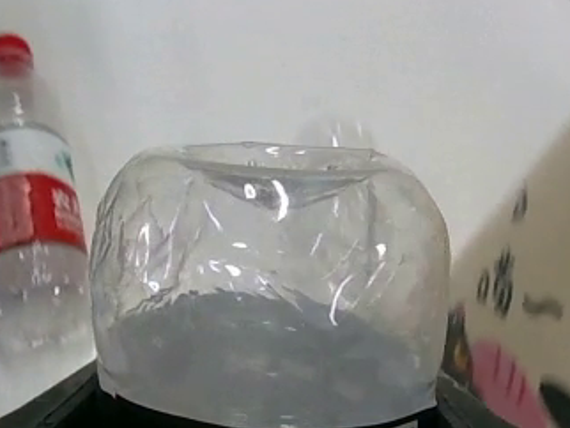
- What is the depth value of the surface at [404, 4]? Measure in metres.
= 0.689
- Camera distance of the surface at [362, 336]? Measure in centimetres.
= 10.8
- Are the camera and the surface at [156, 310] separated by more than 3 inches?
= yes
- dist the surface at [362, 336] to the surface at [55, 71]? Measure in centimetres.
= 51.2
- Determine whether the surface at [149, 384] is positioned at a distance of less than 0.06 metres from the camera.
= no
